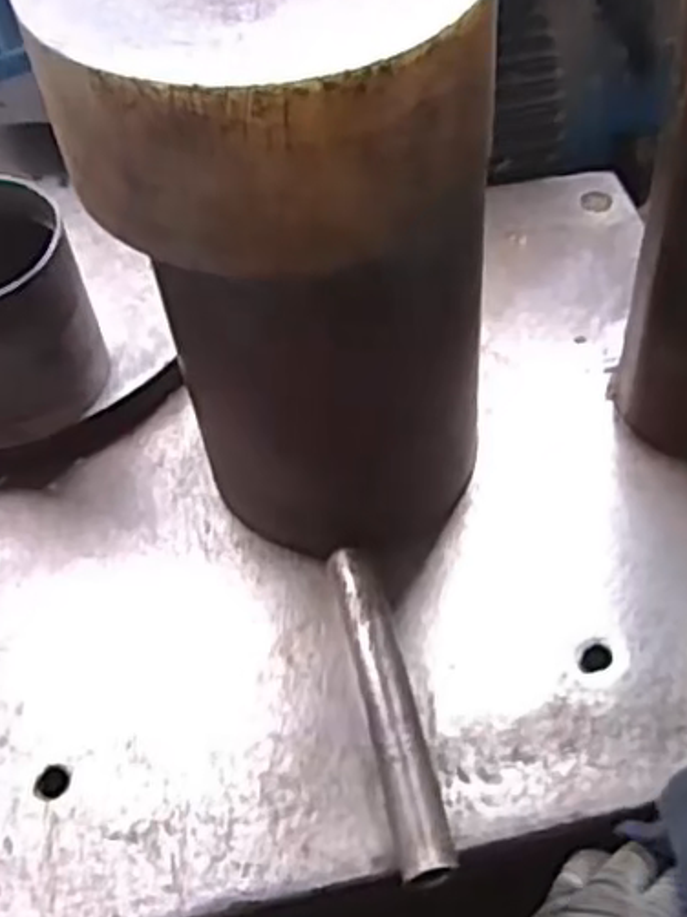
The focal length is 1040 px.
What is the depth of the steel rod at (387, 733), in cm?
42.4
